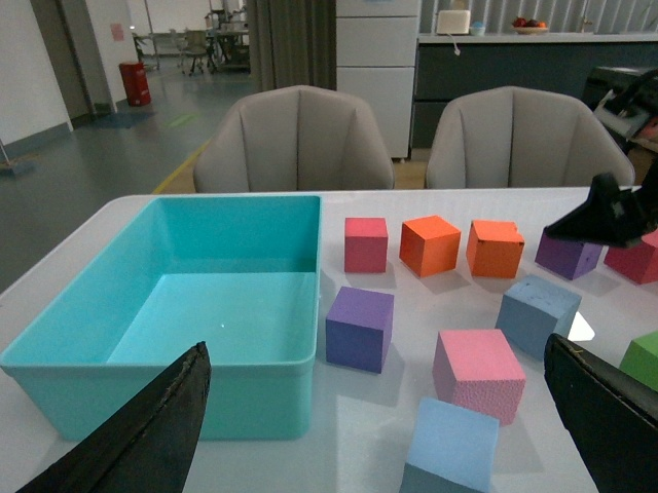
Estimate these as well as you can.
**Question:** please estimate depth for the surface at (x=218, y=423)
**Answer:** The surface at (x=218, y=423) has a depth from the camera of 13.3 in.

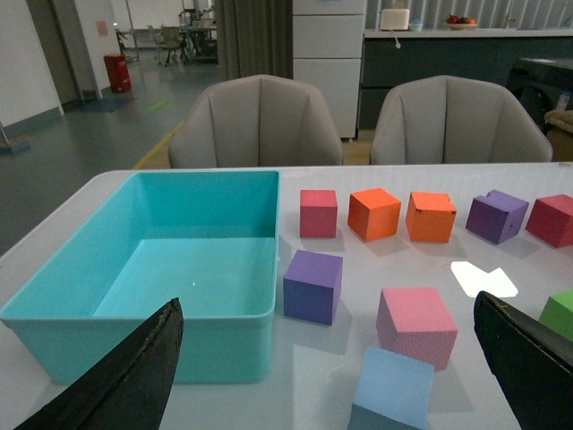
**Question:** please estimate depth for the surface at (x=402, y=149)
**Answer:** The surface at (x=402, y=149) has a depth from the camera of 39.8 in.

